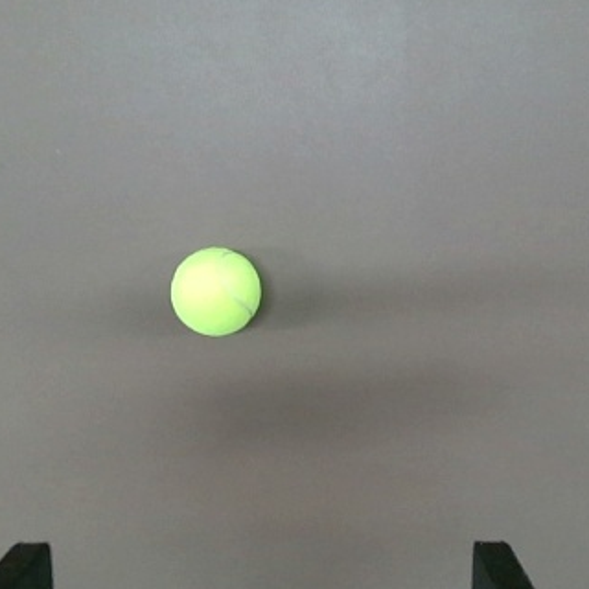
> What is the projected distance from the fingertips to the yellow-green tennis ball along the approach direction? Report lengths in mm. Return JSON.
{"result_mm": 345}
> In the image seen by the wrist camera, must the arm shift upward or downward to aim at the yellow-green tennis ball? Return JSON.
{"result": "up"}
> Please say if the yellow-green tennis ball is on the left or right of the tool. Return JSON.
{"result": "left"}
